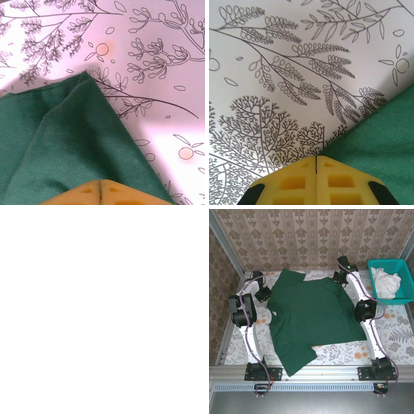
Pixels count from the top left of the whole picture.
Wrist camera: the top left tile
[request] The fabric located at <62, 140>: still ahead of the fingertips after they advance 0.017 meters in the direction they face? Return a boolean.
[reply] True
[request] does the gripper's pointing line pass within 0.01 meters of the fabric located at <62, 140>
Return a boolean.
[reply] False
